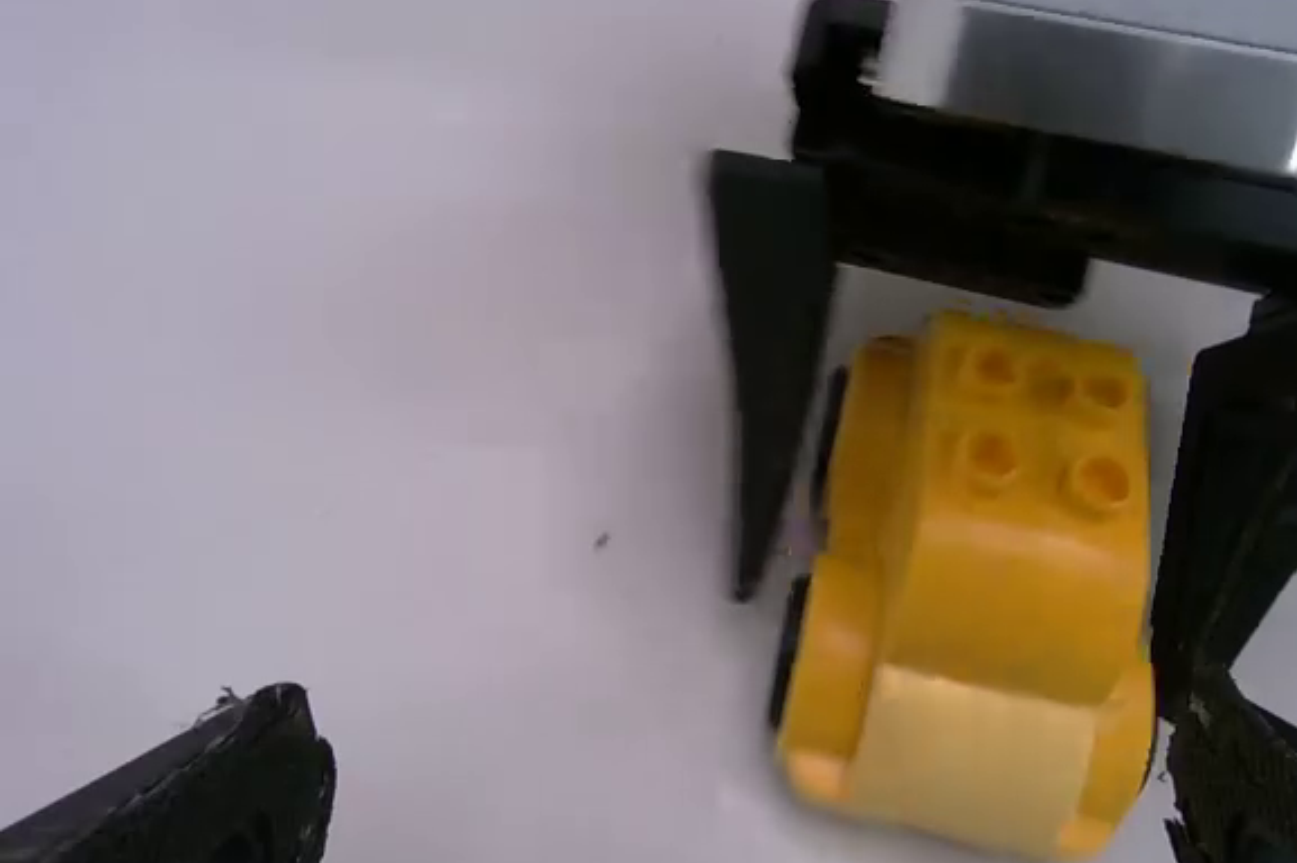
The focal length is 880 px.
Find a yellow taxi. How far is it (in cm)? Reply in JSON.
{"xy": [1012, 601], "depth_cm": 12.0}
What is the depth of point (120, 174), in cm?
23.2
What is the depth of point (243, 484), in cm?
18.2
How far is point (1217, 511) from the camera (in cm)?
15.0
